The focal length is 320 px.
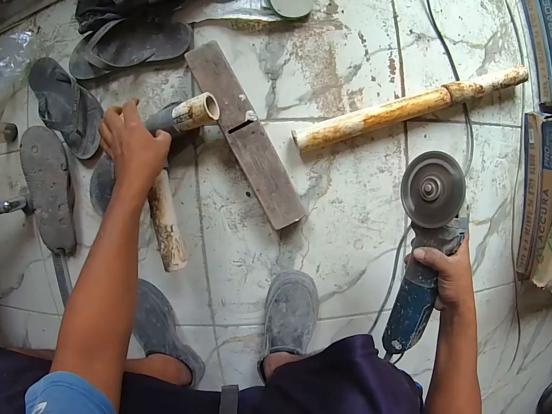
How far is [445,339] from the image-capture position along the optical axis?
0.366 m

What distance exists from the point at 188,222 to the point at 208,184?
0.268 feet

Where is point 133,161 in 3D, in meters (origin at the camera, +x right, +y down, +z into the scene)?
(-0.183, -0.057, 0.372)

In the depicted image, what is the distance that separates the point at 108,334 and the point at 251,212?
1.146 feet

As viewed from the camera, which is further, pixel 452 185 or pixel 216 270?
pixel 216 270

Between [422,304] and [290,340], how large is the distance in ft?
0.885

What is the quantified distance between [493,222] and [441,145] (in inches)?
9.47

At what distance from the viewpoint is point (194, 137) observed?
1.785ft

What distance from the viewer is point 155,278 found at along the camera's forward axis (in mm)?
585

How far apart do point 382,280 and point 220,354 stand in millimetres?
384

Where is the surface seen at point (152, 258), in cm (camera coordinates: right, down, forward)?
(-24.4, 10.3, 58.5)

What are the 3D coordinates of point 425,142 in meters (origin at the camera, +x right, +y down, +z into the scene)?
(0.300, -0.127, 0.571)

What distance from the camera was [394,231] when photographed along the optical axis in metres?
0.601

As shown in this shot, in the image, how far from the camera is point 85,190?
1.801 ft

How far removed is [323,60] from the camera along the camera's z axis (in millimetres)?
533

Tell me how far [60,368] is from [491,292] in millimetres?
887

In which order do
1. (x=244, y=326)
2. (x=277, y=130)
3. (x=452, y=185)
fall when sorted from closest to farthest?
(x=452, y=185) → (x=277, y=130) → (x=244, y=326)

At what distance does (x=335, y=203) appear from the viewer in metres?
0.581

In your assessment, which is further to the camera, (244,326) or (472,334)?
(244,326)

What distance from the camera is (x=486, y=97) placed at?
555mm

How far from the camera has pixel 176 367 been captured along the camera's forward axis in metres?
0.529

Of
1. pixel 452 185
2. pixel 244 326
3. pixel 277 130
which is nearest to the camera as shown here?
pixel 452 185
